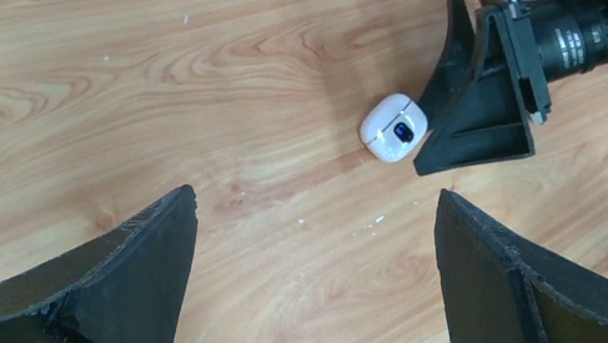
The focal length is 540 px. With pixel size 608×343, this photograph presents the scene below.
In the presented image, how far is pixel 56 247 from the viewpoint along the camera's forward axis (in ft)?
1.158

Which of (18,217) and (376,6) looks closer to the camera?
(18,217)

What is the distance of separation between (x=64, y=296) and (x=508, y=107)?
1.058ft

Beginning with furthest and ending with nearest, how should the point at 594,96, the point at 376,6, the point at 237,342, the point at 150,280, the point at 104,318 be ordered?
the point at 594,96 > the point at 376,6 > the point at 237,342 > the point at 150,280 > the point at 104,318

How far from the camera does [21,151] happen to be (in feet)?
1.142

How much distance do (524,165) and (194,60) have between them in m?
0.329

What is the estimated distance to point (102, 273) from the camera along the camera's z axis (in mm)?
88

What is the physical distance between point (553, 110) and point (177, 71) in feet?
1.235

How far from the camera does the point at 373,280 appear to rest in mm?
443

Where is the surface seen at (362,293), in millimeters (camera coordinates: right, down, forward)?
(47, 97, 438)

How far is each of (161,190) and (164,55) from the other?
9.7cm

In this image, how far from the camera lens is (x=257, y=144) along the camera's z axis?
0.412m

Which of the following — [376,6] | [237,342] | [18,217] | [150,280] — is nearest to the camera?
[150,280]

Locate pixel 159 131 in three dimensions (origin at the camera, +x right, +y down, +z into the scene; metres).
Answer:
(-0.102, -0.029, 0.383)

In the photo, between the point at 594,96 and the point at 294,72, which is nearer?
the point at 294,72

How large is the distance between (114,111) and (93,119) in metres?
0.015

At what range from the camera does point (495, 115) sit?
0.352m

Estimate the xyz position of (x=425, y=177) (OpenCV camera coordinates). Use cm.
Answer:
(10.6, 0.5, 47.0)

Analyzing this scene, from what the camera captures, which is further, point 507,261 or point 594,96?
point 594,96

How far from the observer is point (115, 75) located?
1.225ft

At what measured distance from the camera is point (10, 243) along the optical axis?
1.125 feet

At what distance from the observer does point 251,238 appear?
40.5cm

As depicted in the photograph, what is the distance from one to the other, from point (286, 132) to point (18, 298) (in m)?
0.349
